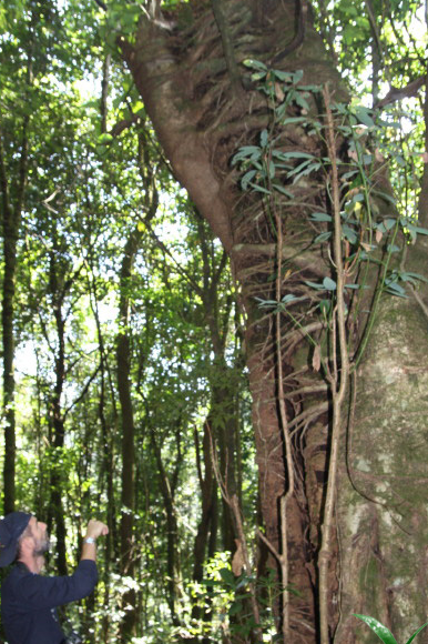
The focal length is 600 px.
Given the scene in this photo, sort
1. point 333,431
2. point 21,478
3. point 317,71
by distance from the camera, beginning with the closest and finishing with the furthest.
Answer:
point 333,431, point 317,71, point 21,478

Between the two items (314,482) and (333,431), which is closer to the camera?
(333,431)

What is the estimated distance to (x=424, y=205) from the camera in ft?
9.88

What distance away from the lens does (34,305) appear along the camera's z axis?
13.3m

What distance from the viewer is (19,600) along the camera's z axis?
2943mm

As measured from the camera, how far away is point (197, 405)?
632cm

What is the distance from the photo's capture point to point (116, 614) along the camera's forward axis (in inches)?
305

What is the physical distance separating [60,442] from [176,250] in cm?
457

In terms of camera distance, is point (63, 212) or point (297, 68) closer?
point (297, 68)

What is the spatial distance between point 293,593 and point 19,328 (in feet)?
40.2

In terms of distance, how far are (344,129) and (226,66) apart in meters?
1.50

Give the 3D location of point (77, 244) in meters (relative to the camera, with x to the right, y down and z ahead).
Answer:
(-2.74, -1.53, 12.20)

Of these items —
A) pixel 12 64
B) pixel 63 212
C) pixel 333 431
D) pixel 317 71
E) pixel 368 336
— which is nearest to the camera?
pixel 333 431

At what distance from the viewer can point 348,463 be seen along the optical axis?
2.27m

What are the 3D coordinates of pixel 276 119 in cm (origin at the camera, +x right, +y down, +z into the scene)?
(27, -87, 268)

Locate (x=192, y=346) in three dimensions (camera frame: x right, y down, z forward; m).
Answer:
(-0.30, 0.35, 8.45)

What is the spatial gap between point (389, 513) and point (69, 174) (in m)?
9.36

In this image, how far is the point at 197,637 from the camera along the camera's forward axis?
9503 millimetres

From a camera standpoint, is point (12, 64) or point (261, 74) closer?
point (261, 74)

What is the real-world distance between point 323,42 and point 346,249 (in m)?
1.69

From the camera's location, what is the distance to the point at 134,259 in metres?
11.6

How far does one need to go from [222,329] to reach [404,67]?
5834 mm

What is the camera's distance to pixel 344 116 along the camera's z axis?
259 centimetres
